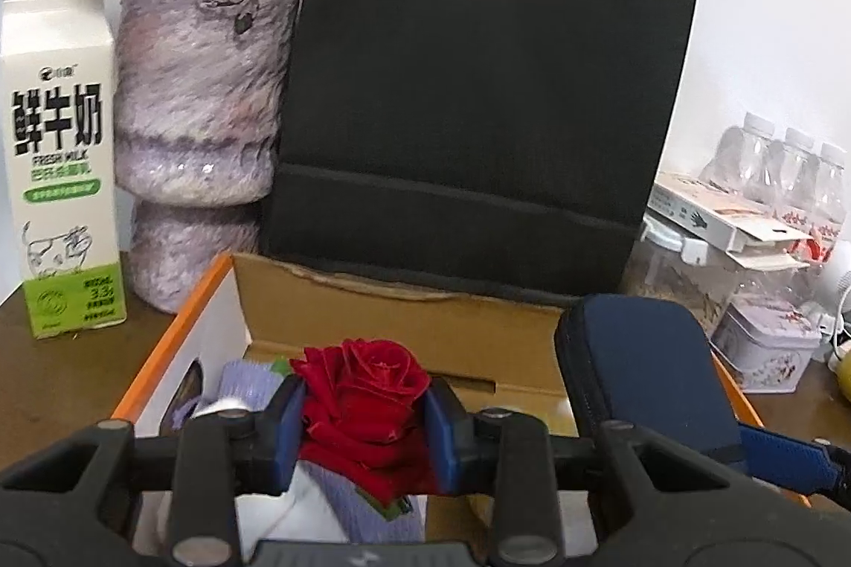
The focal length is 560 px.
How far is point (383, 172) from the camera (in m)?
0.348
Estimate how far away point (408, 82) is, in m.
0.326
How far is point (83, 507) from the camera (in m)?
0.064
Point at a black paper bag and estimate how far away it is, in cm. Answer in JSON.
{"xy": [487, 57], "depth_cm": 31.7}
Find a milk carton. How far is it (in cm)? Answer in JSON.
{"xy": [57, 44], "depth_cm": 27.1}
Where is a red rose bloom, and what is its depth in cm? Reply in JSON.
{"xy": [363, 431], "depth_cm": 13.2}
